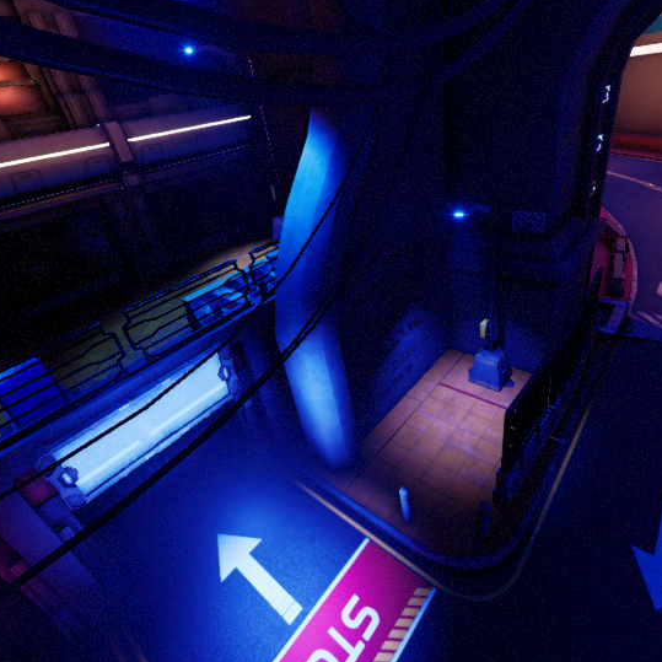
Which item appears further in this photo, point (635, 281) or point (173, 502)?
point (635, 281)

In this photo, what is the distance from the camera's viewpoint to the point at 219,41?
8.34 feet

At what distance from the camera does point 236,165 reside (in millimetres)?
14865

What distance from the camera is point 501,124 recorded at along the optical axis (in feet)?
32.2

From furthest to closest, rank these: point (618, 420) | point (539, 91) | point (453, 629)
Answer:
point (618, 420), point (539, 91), point (453, 629)

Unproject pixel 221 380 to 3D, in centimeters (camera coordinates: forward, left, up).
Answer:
(923, 247, -109)

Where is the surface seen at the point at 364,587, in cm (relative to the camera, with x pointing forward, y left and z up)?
(855, -73, -538)

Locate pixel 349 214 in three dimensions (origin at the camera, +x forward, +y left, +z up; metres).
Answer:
(8.28, -0.41, 2.52)

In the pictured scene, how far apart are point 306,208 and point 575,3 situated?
7.17 meters

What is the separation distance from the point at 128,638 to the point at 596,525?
1023 centimetres

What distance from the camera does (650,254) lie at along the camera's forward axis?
17.9 m

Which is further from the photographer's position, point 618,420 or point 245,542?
point 618,420

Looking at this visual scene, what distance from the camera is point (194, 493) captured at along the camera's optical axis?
10875 mm

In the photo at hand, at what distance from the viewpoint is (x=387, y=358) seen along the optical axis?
1147cm

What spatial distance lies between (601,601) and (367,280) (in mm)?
8046

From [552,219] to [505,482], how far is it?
6.95 m

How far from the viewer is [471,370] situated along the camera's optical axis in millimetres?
13187

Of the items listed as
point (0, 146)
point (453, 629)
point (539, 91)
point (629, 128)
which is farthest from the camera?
point (629, 128)

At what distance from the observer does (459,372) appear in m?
13.2

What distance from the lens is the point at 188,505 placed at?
1084 cm

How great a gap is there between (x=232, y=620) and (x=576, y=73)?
47.6 feet

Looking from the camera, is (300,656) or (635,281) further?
(635,281)

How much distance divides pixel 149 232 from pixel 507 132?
37.2 feet
